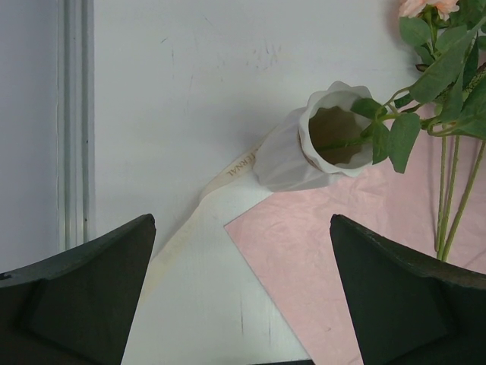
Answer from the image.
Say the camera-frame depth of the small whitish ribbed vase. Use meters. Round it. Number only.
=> 0.26
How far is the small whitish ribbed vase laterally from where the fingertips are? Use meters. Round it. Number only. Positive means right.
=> 0.04
